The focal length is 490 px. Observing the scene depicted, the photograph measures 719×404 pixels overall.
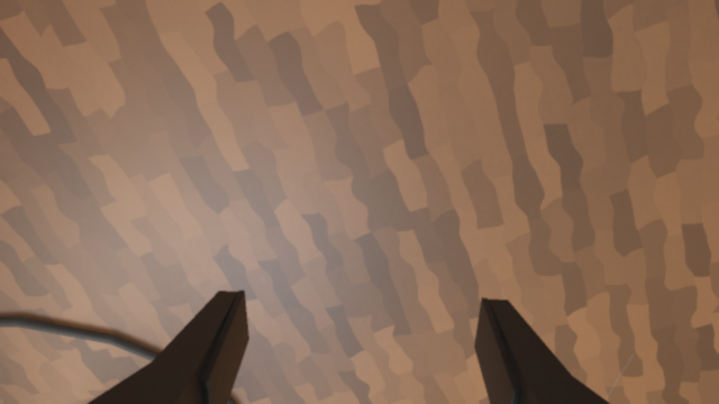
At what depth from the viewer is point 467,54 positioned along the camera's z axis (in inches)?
7.65

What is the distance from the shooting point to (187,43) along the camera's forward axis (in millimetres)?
197

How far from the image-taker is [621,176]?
0.215 meters

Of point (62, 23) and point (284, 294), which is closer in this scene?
point (62, 23)

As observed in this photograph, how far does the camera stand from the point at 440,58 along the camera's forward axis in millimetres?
195

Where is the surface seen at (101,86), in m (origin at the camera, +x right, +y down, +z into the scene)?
(-0.109, -0.049, 0.207)

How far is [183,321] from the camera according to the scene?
0.860 feet

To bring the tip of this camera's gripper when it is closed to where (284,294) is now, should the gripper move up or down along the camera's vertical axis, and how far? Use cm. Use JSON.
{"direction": "down", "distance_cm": 2.1}

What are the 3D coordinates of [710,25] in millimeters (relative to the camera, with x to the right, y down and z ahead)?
(134, -67, 186)

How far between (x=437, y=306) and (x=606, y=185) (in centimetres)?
9.9

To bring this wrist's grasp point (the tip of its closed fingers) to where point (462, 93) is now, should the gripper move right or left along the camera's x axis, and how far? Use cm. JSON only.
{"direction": "right", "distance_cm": 4.2}

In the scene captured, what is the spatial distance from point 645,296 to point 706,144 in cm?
8.0

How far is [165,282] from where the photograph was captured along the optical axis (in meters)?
0.251

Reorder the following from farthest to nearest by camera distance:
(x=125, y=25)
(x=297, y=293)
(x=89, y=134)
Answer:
(x=297, y=293) > (x=89, y=134) > (x=125, y=25)

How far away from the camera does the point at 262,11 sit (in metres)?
0.190

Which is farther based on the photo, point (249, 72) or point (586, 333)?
point (586, 333)

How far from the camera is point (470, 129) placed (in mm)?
208

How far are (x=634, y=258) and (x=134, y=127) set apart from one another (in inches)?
9.39

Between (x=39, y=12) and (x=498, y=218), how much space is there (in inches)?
8.32

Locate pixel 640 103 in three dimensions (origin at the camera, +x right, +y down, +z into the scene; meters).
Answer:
(0.116, -0.040, 0.200)

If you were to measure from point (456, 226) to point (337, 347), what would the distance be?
9.6 centimetres

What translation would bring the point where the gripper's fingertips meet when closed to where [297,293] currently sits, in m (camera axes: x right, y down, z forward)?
(-0.033, 0.020, 0.137)

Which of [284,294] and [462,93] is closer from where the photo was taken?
[462,93]

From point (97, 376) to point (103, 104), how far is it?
0.546ft

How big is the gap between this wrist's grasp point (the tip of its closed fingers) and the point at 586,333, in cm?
18.8

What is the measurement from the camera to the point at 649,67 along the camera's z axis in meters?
0.194

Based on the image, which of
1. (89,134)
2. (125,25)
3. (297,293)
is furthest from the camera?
(297,293)
